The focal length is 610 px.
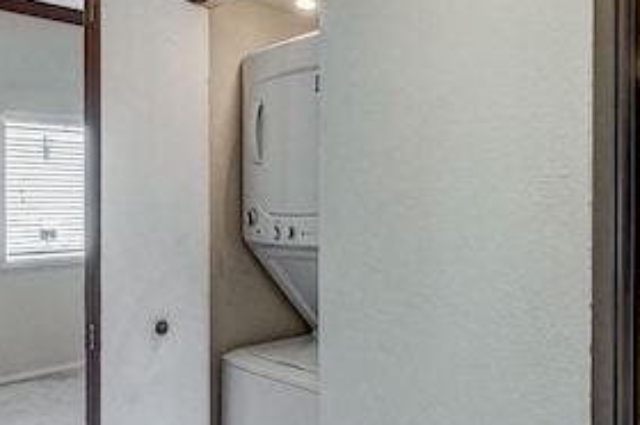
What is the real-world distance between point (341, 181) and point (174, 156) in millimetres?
751

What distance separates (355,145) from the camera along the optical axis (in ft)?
4.73

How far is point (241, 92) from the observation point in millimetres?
2292

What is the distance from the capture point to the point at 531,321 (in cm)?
106

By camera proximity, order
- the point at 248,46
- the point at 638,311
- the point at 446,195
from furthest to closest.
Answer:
the point at 248,46
the point at 446,195
the point at 638,311

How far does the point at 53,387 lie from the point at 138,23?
3423mm

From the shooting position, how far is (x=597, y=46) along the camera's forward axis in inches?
37.6

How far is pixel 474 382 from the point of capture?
1168 mm

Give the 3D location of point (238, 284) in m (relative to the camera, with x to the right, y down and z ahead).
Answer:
(-0.27, 0.26, 2.33)

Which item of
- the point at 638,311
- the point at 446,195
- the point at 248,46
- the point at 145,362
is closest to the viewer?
the point at 638,311

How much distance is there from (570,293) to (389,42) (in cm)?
68

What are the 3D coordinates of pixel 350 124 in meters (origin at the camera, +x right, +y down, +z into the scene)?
(0.08, -0.21, 1.45)

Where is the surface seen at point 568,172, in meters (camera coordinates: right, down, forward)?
(0.43, -0.07, 1.00)

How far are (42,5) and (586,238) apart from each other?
476 cm

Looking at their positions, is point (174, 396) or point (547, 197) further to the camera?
point (174, 396)

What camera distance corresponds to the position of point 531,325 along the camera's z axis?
106 centimetres

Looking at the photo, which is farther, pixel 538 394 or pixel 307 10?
pixel 307 10

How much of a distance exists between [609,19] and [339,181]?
737mm

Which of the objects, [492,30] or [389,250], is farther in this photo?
[389,250]

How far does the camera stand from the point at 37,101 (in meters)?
4.85

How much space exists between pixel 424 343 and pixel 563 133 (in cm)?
53

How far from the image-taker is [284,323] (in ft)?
8.07

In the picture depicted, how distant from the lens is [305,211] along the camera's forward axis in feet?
6.56
